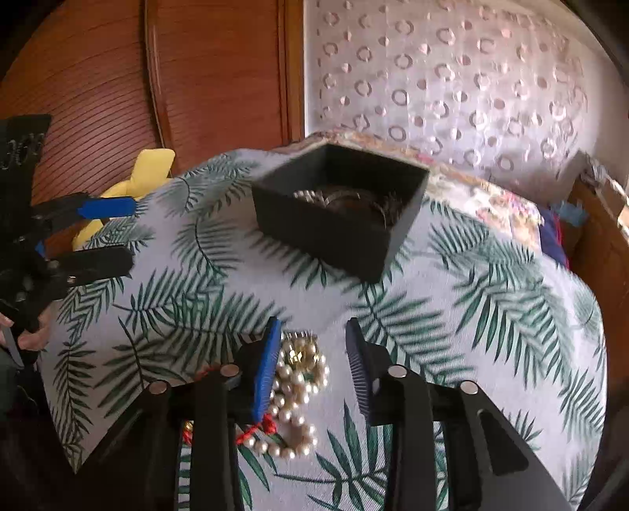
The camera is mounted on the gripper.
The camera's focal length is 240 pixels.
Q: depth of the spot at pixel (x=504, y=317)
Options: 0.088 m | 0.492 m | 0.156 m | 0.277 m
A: 0.156 m
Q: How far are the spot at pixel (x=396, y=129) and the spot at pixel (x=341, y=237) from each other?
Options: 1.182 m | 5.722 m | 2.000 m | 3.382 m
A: 2.000 m
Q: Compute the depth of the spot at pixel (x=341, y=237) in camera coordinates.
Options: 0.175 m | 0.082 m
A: 0.175 m
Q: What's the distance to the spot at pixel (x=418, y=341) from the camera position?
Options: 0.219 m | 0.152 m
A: 0.152 m
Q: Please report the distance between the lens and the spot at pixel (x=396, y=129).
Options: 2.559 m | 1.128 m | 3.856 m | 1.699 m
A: 1.699 m
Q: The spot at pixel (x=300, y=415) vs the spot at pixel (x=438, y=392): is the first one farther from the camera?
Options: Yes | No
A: Yes
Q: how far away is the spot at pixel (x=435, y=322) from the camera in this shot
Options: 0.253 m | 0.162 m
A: 0.162 m
